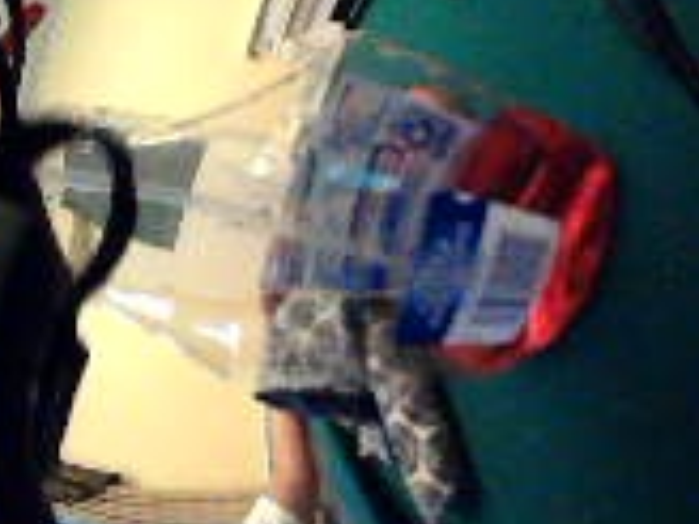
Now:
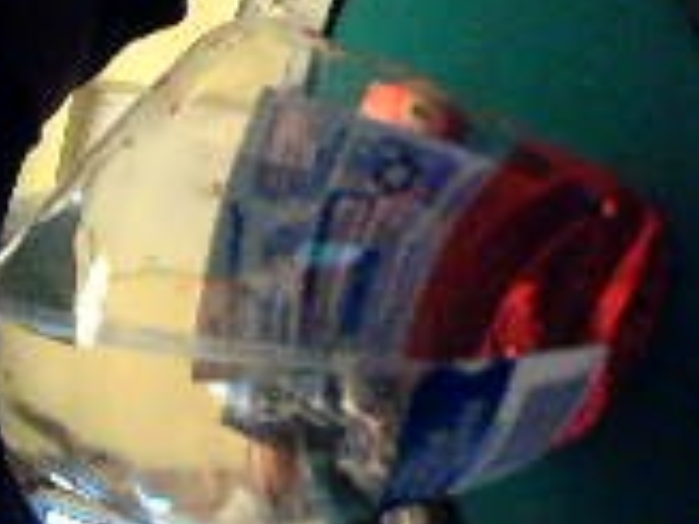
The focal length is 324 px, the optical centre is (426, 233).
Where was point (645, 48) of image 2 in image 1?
[599, 57]
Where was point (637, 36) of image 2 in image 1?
[593, 48]
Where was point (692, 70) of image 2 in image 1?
[632, 68]
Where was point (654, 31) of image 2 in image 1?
[605, 43]
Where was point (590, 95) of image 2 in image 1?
[561, 98]
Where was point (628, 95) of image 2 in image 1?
[588, 94]
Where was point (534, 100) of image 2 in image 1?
[522, 106]
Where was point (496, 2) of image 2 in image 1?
[490, 30]
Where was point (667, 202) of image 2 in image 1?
[618, 166]
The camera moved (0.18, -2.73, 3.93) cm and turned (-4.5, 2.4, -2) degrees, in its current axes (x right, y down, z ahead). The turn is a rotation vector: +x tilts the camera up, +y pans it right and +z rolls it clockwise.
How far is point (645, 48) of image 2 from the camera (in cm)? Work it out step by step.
Same point in image 1: (599, 57)
Lens distortion: too large to triangulate
Depth ≈ 10.0 cm
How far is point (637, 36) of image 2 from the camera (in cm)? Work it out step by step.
Same point in image 1: (593, 48)
Lens distortion: too large to triangulate
Depth ≈ 10.3 cm
